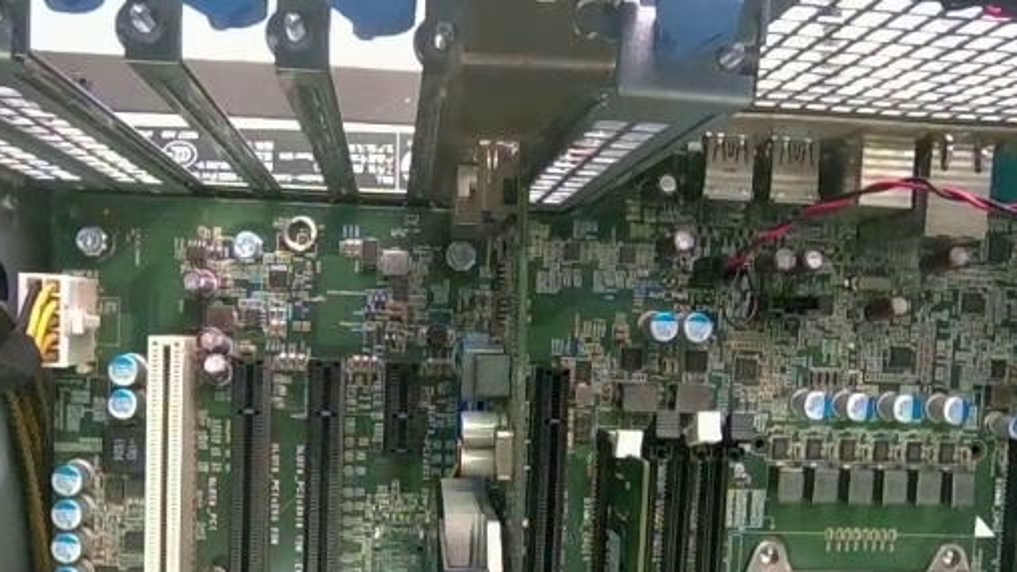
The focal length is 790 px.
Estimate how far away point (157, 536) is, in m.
0.208
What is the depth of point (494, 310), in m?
0.220
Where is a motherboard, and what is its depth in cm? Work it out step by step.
Pixel: (735, 440)
Endpoints: (58, 420), (1007, 472)
Span in the image = √((1007 - 58)² + (472 - 420)²) = 950 px
Actual span ≈ 27.3 cm
Depth = focal length × actual span / span in the image = 790 × 27.3 / 950 = 22.7 cm
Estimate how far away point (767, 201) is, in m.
0.211
